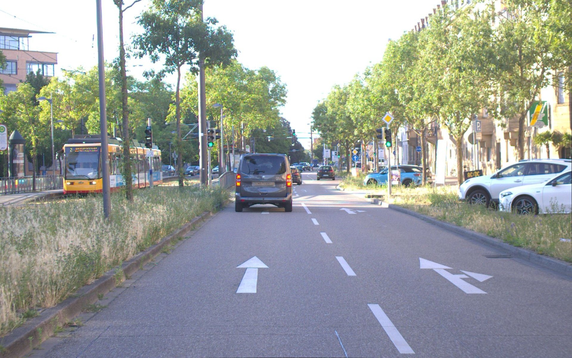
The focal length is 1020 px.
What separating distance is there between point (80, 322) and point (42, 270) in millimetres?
870

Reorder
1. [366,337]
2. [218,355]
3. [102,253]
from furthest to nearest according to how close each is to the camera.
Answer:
[102,253], [366,337], [218,355]

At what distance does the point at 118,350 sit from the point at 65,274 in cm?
201

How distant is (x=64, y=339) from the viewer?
8.96 metres

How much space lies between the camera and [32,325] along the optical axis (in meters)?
8.84

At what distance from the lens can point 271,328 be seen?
31.7 feet

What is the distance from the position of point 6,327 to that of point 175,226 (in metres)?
11.7

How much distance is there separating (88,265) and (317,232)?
37.7ft

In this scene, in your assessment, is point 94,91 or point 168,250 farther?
point 94,91

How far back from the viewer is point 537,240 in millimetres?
17474

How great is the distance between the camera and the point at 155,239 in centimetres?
1659

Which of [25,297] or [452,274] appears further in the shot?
[452,274]

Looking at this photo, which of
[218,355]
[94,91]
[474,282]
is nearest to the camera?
[218,355]

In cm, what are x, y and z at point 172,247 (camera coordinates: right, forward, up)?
(-197, 1797, -125)

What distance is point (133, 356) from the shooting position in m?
8.06

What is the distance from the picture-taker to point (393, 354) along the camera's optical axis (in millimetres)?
8268

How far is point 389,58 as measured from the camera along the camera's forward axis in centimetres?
7168

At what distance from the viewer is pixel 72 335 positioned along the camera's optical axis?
9171mm

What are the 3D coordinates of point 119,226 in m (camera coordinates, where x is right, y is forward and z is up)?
(-2.58, 16.00, -0.79)

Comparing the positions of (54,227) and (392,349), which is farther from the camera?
(54,227)

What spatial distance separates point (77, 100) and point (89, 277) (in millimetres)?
63461

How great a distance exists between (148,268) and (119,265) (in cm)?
120

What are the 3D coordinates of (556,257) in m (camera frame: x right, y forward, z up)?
(4.18, 15.65, -1.26)
